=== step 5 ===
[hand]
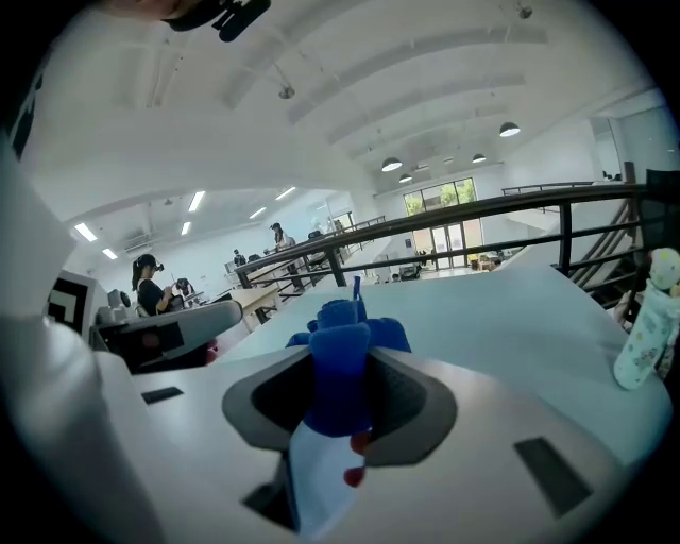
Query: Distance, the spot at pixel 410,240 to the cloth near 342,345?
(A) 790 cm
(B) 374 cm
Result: A
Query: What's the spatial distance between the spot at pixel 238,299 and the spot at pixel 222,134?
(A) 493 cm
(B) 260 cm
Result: B
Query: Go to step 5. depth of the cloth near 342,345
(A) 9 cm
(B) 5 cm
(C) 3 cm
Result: A
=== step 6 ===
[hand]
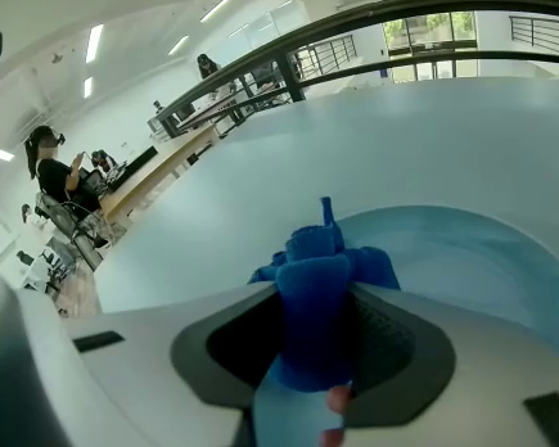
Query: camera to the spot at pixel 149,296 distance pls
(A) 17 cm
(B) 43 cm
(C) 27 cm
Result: C
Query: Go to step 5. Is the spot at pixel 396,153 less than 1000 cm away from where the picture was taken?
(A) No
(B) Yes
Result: B
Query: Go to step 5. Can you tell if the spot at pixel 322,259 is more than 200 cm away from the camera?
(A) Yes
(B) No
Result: A
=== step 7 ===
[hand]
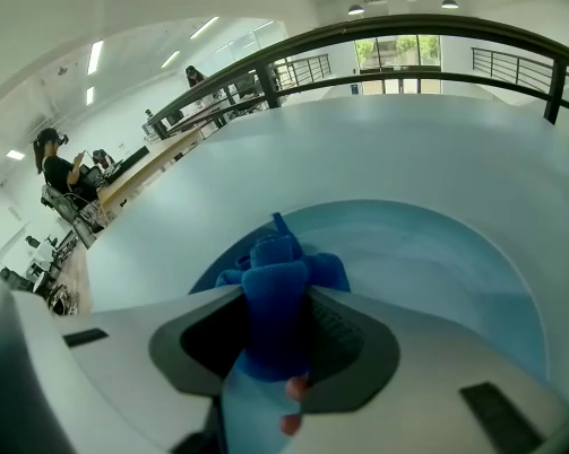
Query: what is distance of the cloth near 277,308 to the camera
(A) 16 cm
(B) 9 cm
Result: B
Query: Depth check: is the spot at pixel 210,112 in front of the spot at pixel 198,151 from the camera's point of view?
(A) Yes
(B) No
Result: B
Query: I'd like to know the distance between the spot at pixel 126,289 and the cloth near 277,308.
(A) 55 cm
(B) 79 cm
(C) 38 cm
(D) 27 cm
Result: D
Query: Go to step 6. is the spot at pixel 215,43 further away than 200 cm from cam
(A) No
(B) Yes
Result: B
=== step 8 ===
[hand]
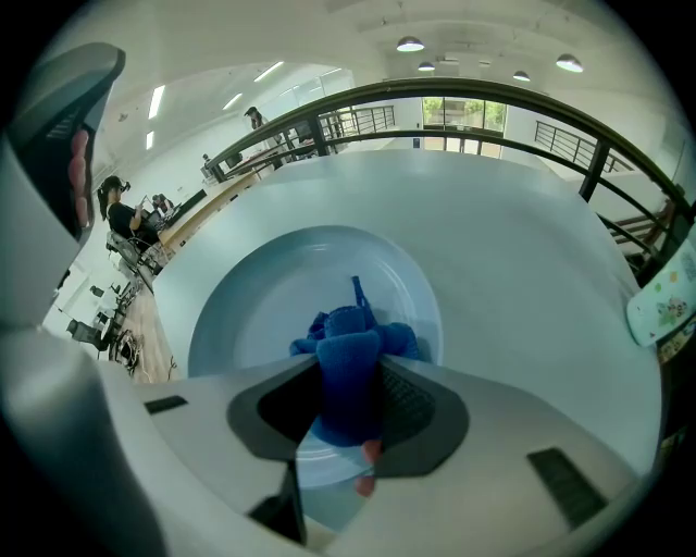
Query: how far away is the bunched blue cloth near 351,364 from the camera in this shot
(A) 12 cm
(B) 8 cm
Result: B
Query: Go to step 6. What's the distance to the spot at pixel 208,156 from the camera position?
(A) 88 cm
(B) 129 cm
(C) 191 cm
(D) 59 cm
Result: D
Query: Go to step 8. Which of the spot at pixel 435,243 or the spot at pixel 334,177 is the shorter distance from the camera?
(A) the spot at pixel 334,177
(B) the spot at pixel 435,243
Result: B
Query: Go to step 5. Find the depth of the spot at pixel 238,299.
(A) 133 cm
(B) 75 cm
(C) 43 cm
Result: A
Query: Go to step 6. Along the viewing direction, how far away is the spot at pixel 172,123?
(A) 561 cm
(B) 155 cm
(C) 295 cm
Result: B
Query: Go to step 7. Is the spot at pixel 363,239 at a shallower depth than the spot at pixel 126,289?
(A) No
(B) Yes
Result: B
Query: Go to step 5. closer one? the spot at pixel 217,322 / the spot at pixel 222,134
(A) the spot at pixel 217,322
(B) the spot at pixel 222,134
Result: A
